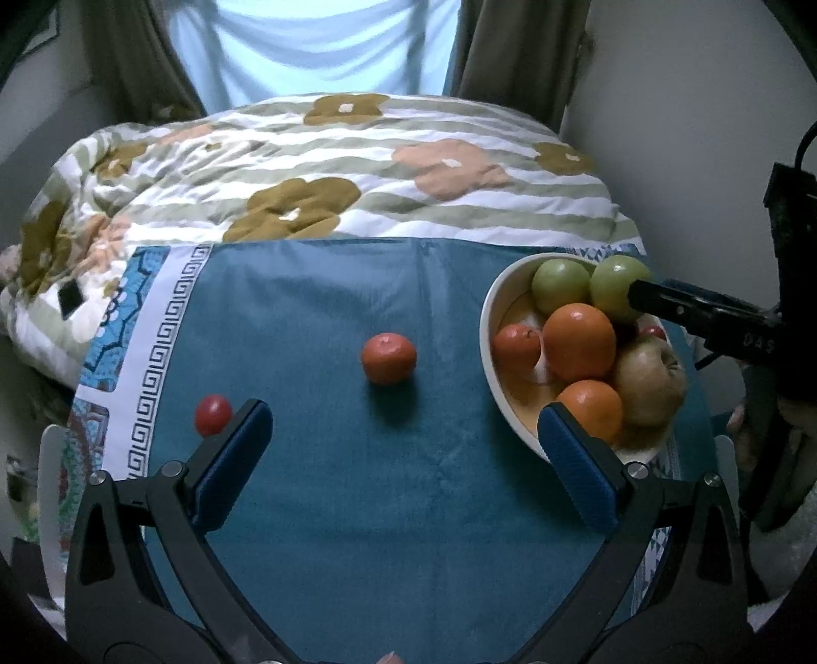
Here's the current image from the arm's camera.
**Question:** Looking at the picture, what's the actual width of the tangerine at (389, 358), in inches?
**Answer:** Just about 1.5 inches.

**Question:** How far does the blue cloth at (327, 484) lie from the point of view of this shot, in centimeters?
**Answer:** Roughly 18.2 centimeters from the viewpoint.

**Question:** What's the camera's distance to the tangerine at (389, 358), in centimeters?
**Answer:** The tangerine at (389, 358) sits about 20.6 centimeters away.

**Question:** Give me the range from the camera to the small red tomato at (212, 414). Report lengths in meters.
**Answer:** Around 0.177 meters.

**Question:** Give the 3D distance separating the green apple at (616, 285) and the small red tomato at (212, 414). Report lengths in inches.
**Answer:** The distance is about 11.8 inches.

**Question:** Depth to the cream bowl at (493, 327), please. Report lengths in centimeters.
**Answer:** Roughly 23.0 centimeters from the viewpoint.

